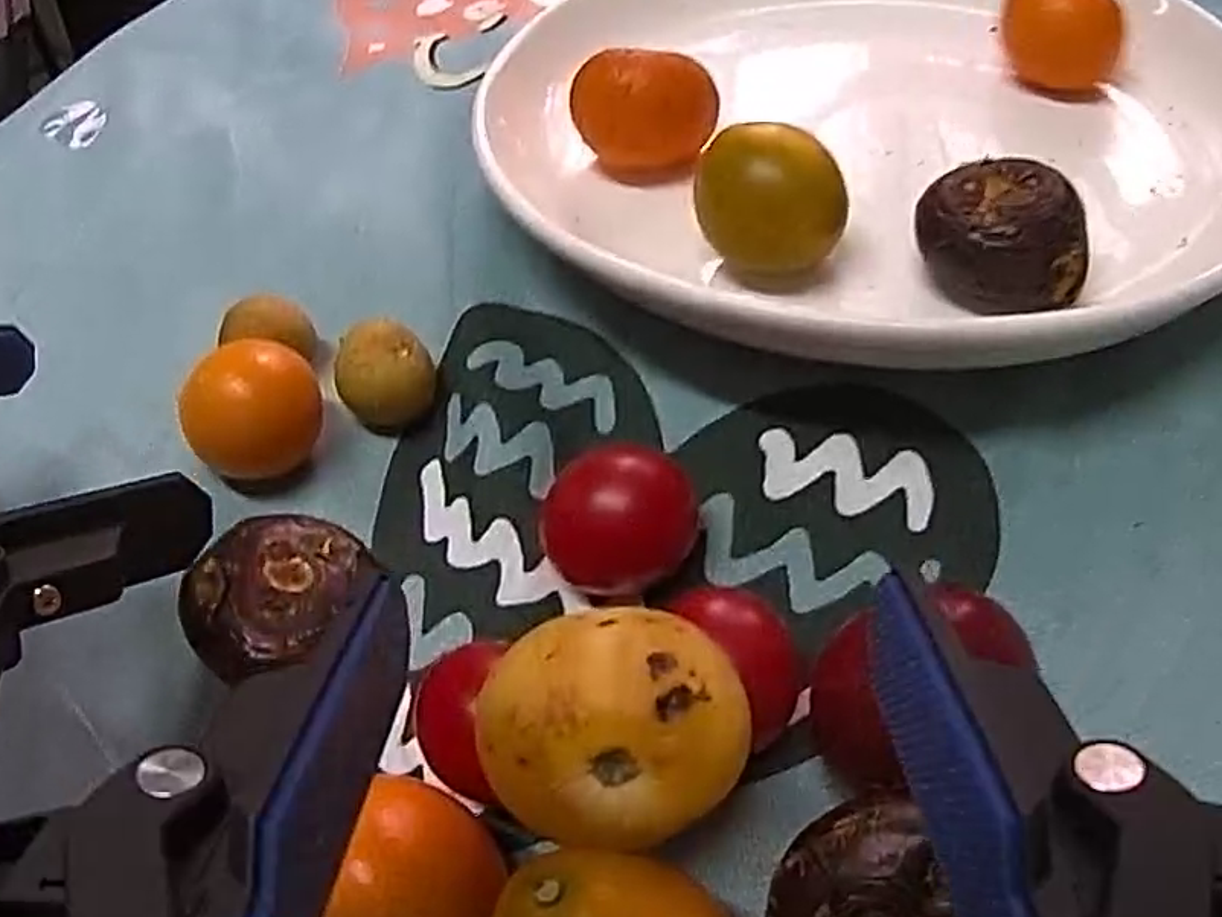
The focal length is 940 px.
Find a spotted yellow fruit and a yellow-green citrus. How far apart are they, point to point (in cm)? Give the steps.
Spotted yellow fruit: at (610, 725), depth ≈ 11.6 cm
Yellow-green citrus: at (767, 195), depth ≈ 22.0 cm
Gap across the image ≈ 9.2 cm
Depth gap = 22.0 − 11.6 = 10.4 cm
Straight-line distance = √(gap across the image² + depth gap²) = √(9.2² + 10.4²) = 13.9 cm
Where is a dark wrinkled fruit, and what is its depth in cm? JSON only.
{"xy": [1003, 233], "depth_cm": 20.6}
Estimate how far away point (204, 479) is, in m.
0.224
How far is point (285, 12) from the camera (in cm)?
43.0
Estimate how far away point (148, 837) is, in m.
0.062
